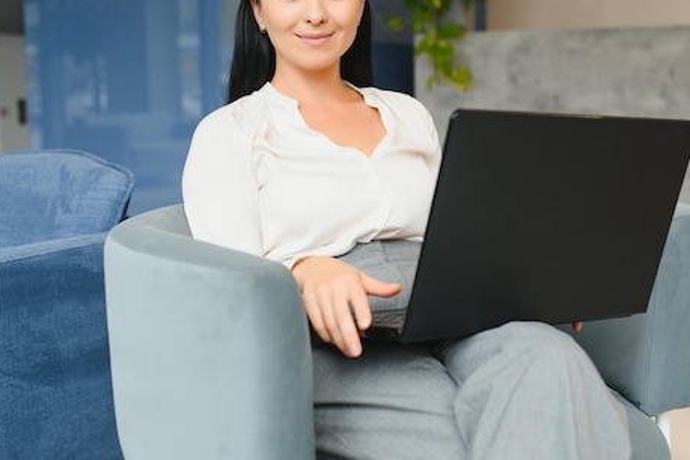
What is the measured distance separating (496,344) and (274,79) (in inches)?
27.9

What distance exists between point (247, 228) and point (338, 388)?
274 mm

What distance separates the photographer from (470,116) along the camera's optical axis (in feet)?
3.26

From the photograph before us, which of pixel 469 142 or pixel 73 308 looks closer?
pixel 469 142

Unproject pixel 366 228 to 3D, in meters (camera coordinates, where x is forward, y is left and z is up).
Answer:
(1.45, -0.03, 0.00)

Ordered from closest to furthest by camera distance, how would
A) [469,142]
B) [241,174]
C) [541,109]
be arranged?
[469,142] < [241,174] < [541,109]

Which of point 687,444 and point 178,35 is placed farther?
point 178,35

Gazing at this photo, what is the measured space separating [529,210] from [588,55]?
3679 mm

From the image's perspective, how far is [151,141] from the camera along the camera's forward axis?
508cm

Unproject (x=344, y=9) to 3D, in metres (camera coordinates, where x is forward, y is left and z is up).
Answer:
(1.55, 0.00, 0.38)

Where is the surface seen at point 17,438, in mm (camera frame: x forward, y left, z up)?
(1655, 584, -371)

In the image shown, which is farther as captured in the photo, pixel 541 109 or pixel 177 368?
pixel 541 109

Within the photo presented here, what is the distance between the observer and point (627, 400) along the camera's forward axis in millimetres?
1578

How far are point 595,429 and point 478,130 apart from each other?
15.6 inches

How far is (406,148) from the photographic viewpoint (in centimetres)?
157

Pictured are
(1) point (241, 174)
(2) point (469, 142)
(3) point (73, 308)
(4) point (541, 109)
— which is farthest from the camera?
(4) point (541, 109)

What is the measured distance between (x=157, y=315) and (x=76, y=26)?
4.53 metres

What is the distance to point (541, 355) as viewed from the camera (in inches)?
42.4

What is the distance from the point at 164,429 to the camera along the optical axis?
1193mm

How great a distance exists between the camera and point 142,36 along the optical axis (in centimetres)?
508

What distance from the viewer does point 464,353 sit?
124 centimetres

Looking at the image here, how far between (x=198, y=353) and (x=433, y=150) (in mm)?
701

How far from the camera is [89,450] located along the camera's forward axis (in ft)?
5.89
